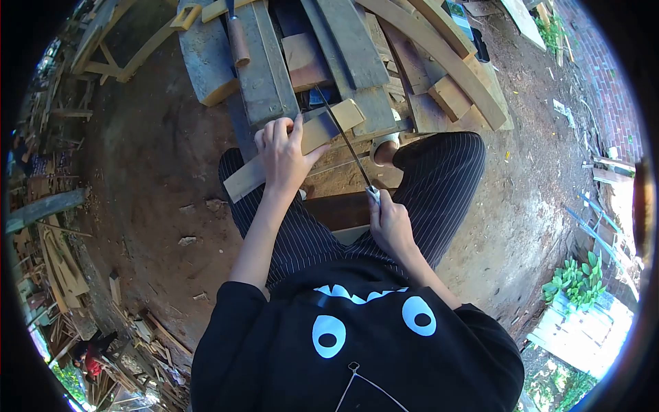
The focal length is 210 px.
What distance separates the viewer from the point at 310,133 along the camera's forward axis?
0.337 m

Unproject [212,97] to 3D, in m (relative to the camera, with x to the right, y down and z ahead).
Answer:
(-0.240, -0.239, 0.348)

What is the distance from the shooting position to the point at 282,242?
43.4 cm

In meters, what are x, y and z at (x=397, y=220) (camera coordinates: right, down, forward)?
(0.111, 0.016, 0.323)

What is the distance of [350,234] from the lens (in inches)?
21.08

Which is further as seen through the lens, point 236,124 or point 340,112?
point 236,124

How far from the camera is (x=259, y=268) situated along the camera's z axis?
1.091 feet

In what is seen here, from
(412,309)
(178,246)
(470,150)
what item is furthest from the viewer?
(178,246)

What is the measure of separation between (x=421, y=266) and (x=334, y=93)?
36.3 cm

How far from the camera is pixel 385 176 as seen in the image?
1013 mm

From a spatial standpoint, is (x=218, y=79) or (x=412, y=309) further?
(x=218, y=79)

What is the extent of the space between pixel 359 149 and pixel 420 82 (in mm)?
649

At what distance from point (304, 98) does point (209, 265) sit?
1.255 metres

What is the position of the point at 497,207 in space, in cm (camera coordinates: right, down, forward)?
(111.1, -2.1, 104.6)

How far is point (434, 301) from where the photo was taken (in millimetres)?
240

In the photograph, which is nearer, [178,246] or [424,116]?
[424,116]

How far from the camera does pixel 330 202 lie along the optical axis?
0.604m

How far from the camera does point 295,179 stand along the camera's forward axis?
0.327 meters

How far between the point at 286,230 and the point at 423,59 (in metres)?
0.494

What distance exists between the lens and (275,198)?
1.067ft

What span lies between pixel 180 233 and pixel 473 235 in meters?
1.869

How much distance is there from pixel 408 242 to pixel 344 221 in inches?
10.64

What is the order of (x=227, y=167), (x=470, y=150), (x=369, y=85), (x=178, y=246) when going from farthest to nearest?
(x=178, y=246) > (x=227, y=167) > (x=470, y=150) > (x=369, y=85)
